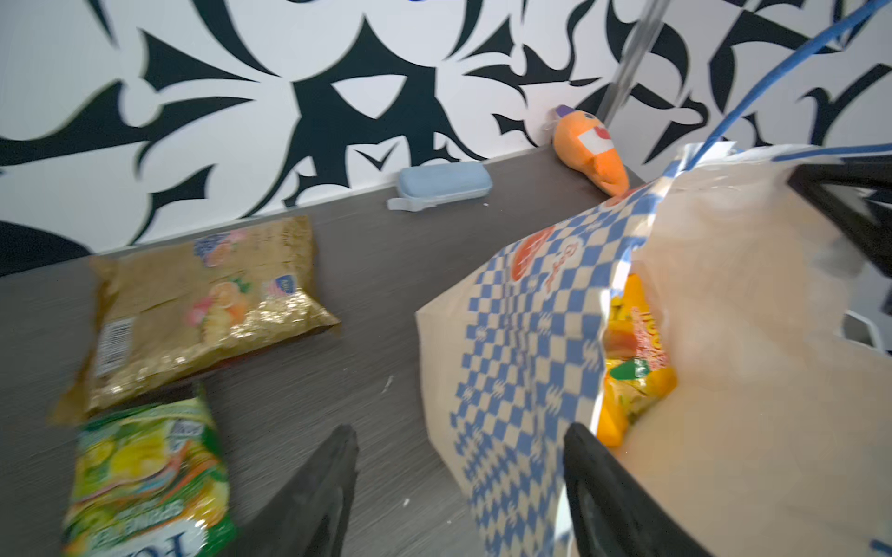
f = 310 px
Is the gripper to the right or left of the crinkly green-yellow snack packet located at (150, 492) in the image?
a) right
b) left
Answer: a
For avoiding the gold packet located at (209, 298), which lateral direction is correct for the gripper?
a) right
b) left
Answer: a
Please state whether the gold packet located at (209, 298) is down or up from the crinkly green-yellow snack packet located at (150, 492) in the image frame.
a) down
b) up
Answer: b
